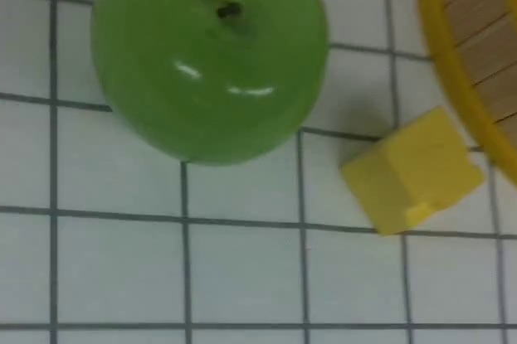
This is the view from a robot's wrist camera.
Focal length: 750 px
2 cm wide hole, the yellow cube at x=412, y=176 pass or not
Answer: no
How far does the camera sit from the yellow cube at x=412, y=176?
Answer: 28.3 cm.
